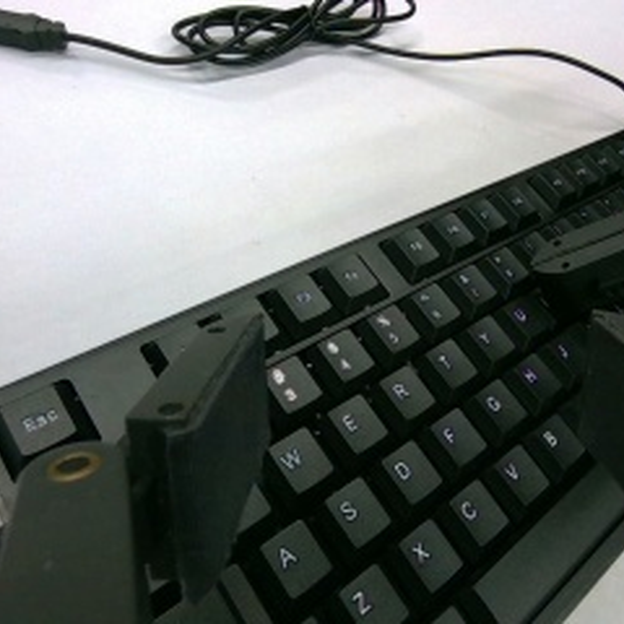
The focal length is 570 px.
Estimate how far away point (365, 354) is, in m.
0.167
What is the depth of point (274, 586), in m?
0.129
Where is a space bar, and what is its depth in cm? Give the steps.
Position in the image: (526, 578)
Endpoints: (529, 531), (570, 571)
Apparent size = sqrt((570 - 529)**2 + (571 - 531)**2) = 57 px
Actual size ~ 1.5 cm
Distance from the camera = focal length * actual size / apparent size = 570 * 1.5 / 57 = 15.0 cm
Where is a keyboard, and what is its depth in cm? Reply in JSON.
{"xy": [438, 513], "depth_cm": 15.2}
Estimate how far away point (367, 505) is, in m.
0.144
